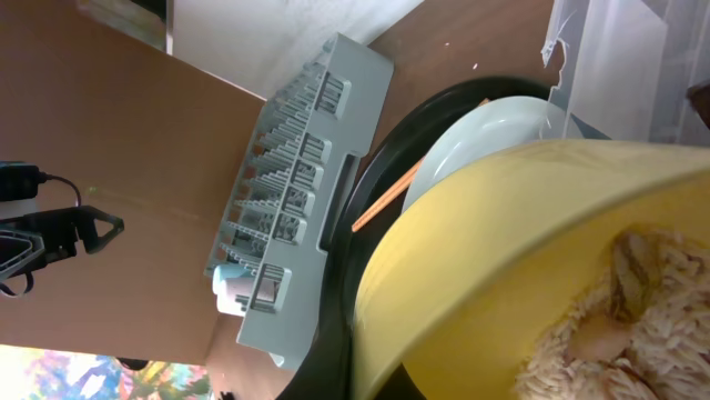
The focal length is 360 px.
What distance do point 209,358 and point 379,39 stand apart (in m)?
0.92

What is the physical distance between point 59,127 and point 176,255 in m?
0.42

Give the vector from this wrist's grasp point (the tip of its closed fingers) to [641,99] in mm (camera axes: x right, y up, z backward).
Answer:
(181, 97, -127)

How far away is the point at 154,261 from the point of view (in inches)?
38.94

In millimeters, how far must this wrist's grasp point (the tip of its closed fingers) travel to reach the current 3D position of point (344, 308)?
369

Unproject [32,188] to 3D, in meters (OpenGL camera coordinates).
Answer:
(-0.395, 0.013, -0.442)

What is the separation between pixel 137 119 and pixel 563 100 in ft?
3.31

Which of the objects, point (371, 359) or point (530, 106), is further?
point (530, 106)

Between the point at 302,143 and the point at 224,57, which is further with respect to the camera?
the point at 224,57

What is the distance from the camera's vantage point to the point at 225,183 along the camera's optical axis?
1.07 m

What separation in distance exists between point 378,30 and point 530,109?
460 mm

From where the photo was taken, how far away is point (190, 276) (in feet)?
3.40

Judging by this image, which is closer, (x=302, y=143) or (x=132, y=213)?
(x=302, y=143)

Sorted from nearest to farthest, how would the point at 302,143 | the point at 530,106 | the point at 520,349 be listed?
the point at 520,349
the point at 530,106
the point at 302,143

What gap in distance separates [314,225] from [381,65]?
0.27 metres

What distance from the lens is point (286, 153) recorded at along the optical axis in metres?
0.71

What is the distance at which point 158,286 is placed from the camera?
0.99 meters

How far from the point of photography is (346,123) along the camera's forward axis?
1.739 feet

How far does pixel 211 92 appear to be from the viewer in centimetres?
103.5

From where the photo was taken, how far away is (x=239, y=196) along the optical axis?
36.50 inches

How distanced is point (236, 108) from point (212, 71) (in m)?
0.12

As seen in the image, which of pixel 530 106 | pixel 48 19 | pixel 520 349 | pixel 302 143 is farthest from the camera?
pixel 48 19

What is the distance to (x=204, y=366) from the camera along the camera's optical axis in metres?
1.04

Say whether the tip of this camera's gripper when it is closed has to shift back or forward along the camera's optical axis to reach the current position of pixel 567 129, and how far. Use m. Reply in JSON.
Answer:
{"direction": "forward", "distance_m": 0.141}

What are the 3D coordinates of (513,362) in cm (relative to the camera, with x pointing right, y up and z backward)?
(5.5, -5.6, -12.3)

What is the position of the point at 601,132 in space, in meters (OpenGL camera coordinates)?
(0.163, 0.043, -0.233)

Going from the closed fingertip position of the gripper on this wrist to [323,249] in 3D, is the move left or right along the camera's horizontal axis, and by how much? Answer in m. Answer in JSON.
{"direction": "left", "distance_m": 0.041}
